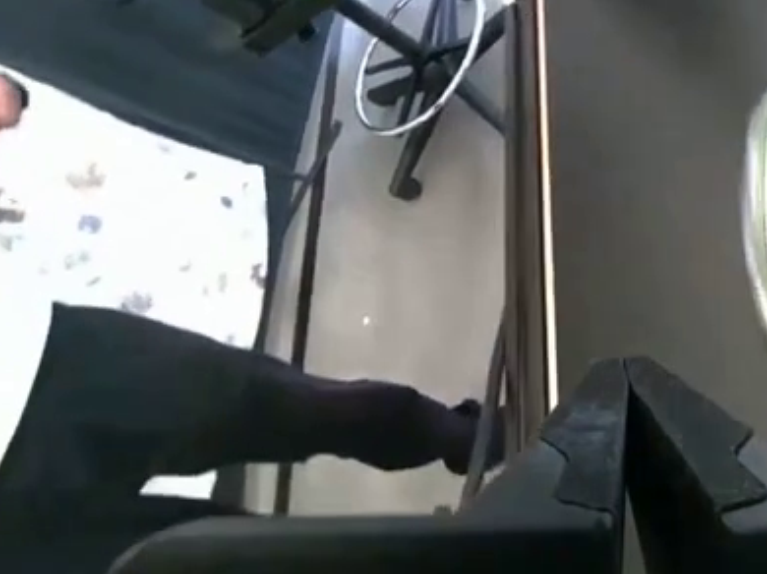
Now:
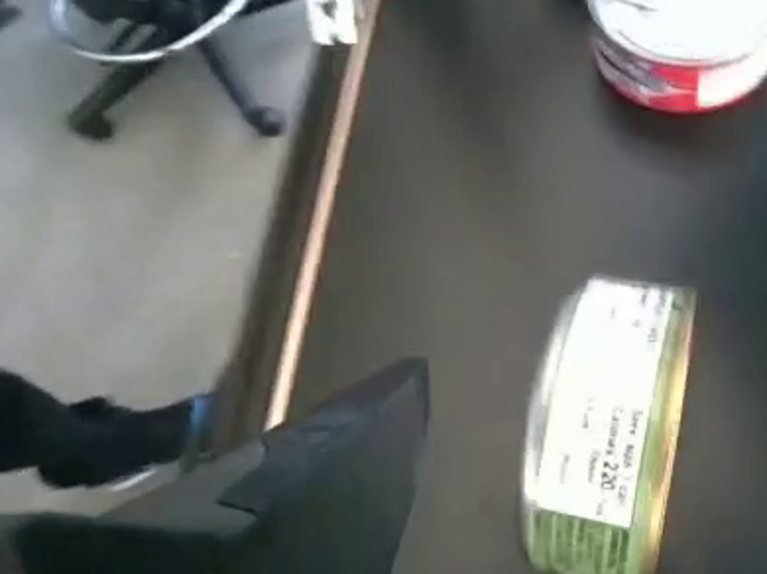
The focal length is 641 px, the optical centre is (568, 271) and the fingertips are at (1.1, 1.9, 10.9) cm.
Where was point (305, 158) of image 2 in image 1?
[520, 125]
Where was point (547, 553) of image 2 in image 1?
out of view
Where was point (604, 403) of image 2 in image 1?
out of view
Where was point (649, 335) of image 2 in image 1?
out of view
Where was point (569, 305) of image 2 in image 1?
[763, 106]
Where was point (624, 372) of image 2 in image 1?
out of view
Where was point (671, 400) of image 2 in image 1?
out of view
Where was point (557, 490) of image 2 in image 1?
out of view
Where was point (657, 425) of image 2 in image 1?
out of view
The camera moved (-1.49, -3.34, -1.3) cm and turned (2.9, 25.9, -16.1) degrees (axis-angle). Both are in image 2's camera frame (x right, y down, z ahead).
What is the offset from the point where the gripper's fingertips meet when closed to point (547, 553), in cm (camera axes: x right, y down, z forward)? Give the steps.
Match in image 1: out of view, so can't triangulate
Depth ≈ 15.4 cm
Right of the camera = (x - centre x) · depth / focal length = (547 - 568) · 15.4 / 641 = -0.5 cm
Down from the camera = (y - centre y) · depth / focal length = (553 - 271) · 15.4 / 641 = 6.8 cm
Offset = (right, down, depth) - fingertips = (-0.5, 6.8, 15.4) - (1.1, 1.9, 10.9) = (-1.6, 4.9, 4.5) cm
Between the fingers? no
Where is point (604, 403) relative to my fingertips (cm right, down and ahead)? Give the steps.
Match in image 1: out of view, so can't triangulate
Depth ≈ 14.2 cm
Right of the camera = (x - centre x) · depth / focal length = (604 - 568) · 14.2 / 641 = 0.8 cm
Down from the camera = (y - centre y) · depth / focal length = (403 - 271) · 14.2 / 641 = 2.9 cm
Offset = (right, down, depth) - fingertips = (0.8, 2.9, 14.2) - (1.1, 1.9, 10.9) = (-0.3, 1.0, 3.3) cm
Between the fingers? no
